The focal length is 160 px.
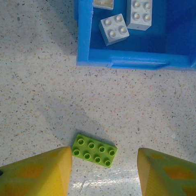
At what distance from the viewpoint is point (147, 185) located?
0.073 metres

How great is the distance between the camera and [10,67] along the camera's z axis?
21.6 centimetres

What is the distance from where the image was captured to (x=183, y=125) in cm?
25.9

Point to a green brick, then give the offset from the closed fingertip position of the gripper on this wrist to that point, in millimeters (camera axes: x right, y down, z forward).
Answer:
(95, 150), offset (-7, 41, 134)

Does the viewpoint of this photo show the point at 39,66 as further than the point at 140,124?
No

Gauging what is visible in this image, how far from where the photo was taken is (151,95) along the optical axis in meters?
0.249

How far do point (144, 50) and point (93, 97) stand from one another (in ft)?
0.345

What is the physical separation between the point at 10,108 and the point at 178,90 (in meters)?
0.257

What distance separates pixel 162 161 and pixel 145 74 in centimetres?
19.3

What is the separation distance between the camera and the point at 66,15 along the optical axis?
0.225 meters

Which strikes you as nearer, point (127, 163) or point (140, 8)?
point (140, 8)

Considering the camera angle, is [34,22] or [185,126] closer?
[34,22]

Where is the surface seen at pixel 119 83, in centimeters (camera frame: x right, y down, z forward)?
(3.3, -2.2, 24.0)

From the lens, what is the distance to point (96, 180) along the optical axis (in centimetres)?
23.9

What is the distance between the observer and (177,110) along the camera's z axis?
257mm

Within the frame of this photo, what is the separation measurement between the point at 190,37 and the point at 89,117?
0.167 m

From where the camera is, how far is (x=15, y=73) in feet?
0.713

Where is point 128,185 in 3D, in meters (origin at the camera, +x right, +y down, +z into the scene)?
(0.048, 0.137, 0.247)
